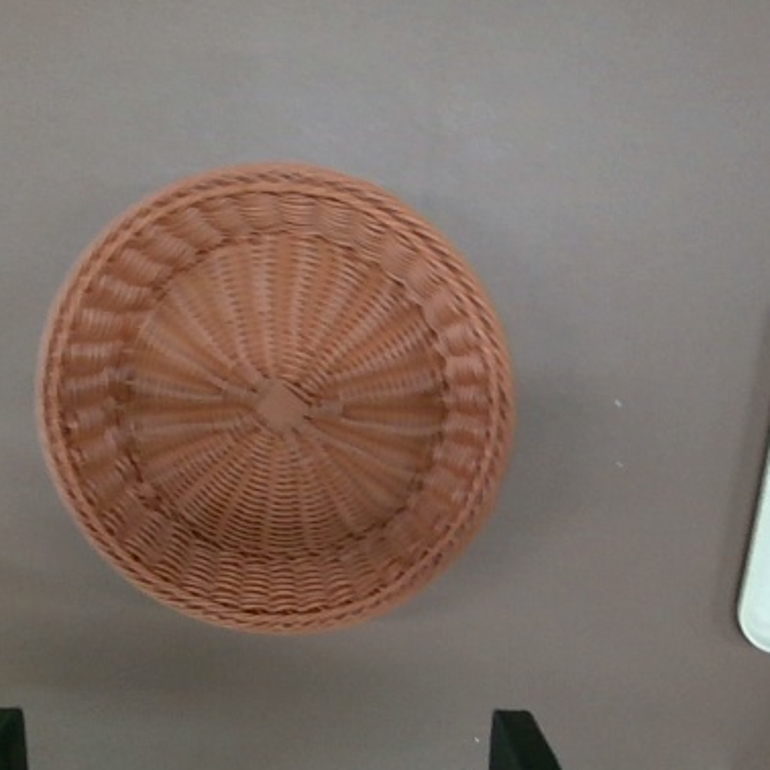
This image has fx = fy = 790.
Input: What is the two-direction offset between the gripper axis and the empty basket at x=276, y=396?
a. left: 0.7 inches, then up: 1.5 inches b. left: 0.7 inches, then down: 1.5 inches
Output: a
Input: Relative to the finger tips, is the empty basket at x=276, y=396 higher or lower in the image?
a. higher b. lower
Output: a
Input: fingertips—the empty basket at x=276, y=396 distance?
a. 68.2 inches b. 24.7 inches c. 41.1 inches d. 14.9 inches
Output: d
